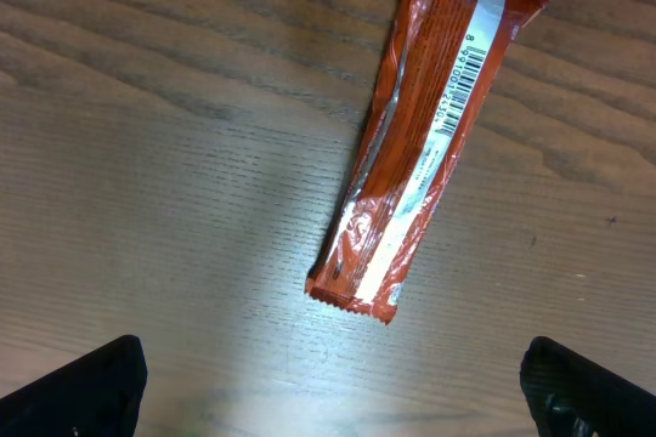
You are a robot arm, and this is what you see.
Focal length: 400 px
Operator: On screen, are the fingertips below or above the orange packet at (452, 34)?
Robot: below
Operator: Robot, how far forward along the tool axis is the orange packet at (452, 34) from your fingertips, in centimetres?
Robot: 7.6
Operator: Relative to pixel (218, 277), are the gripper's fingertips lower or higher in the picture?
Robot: lower
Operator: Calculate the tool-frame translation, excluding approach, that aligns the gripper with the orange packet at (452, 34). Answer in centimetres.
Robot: right: 4.2; up: 7.0
